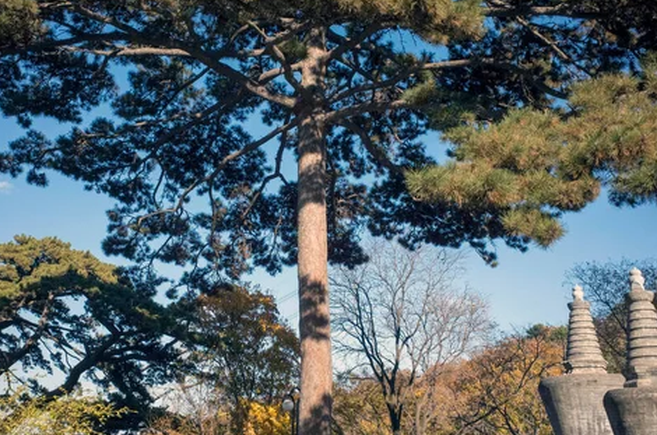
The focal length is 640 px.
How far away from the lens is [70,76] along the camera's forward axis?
1197 cm

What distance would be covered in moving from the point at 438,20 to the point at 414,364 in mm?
15555

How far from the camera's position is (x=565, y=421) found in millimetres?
10601

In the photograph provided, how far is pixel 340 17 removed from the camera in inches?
312

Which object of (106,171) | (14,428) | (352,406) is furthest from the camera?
(352,406)

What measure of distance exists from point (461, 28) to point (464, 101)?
309 centimetres

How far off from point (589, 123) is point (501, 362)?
1948cm

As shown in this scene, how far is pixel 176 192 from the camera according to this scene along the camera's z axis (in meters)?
15.2

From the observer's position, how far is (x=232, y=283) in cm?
1566

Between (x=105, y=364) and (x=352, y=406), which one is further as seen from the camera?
(x=352, y=406)

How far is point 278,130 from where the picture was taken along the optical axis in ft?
41.4

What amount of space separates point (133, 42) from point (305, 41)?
10.3 ft

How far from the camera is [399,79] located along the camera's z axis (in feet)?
32.9

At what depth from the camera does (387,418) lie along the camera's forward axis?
27.8 m

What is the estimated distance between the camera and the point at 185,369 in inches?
773

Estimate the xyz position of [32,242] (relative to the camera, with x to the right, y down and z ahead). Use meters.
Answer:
(-9.61, 0.82, 20.62)

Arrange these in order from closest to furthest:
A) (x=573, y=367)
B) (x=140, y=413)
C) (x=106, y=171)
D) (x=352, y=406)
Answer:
(x=573, y=367)
(x=106, y=171)
(x=140, y=413)
(x=352, y=406)

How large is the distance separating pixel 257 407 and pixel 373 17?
606 inches

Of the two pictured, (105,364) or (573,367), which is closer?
(573,367)

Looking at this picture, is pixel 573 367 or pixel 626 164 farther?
pixel 573 367

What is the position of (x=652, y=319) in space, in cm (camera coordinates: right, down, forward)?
(425, 134, 855)

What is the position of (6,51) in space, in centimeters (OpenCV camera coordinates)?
(-498, -257, 981)

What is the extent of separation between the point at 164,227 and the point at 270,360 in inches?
327
